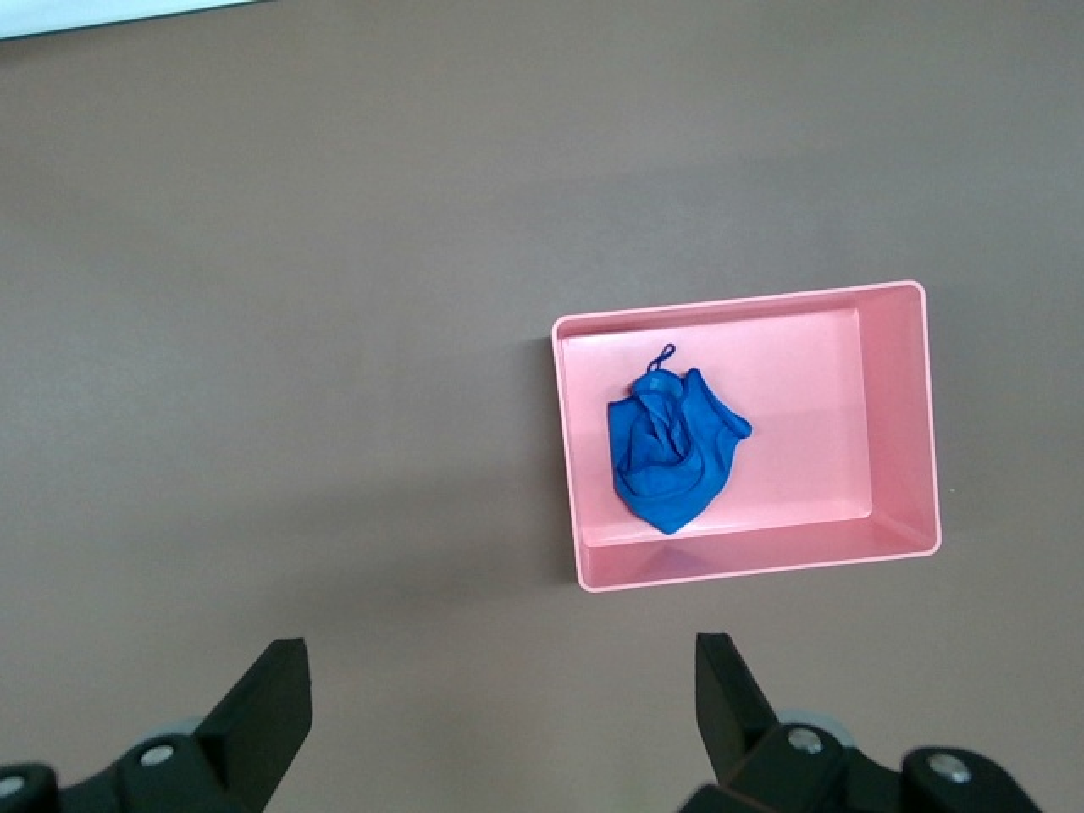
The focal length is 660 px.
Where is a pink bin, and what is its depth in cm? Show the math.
Location: (825, 368)
Opposite edges: (566, 455), (931, 417)
Apparent size = √((931 - 566)² + (455 - 417)²) = 367 px
Real size ≈ 33.1 cm
Depth = focal length · real size / apparent size = 660 · 33.1 / 367 = 59.5 cm
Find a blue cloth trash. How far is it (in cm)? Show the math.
Location: (674, 436)
Opposite edges: (620, 494), (714, 397)
Apparent size = √((714 - 620)² + (494 - 397)²) = 135 px
Real size ≈ 13.2 cm
Depth = focal length · real size / apparent size = 660 · 13.2 / 135 = 64.5 cm
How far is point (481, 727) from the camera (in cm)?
67.9
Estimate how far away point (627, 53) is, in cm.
62.6
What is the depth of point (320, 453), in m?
0.656
